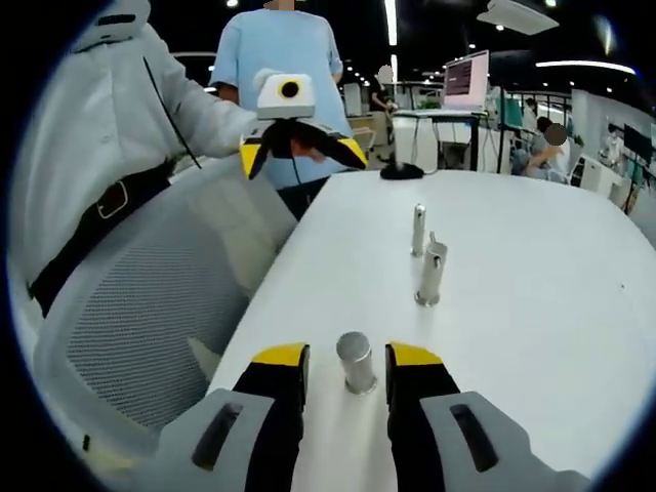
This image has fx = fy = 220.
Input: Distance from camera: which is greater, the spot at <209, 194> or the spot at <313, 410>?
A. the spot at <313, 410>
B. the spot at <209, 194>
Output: B. the spot at <209, 194>
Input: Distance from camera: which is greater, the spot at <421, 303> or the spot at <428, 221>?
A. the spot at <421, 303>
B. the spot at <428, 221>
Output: B. the spot at <428, 221>
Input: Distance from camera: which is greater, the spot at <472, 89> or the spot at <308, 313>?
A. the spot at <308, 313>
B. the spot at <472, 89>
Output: B. the spot at <472, 89>
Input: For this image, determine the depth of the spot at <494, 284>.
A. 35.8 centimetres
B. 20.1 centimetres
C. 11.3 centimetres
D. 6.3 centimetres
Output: B. 20.1 centimetres
